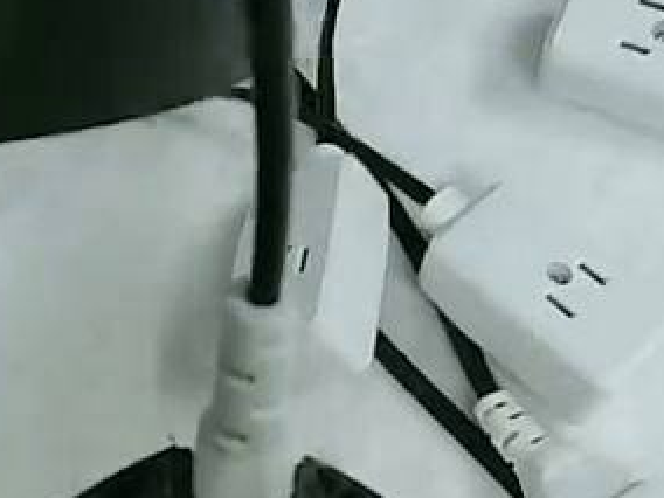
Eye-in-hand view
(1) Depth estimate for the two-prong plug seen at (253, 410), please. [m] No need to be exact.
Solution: 0.12 metres
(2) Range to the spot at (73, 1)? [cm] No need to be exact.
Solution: 12 centimetres
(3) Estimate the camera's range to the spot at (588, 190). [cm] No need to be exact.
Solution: 26 centimetres
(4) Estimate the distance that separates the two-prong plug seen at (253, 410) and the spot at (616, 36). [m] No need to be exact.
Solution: 0.17 metres
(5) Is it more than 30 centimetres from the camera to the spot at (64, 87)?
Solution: no
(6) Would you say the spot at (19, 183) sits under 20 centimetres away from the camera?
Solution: no
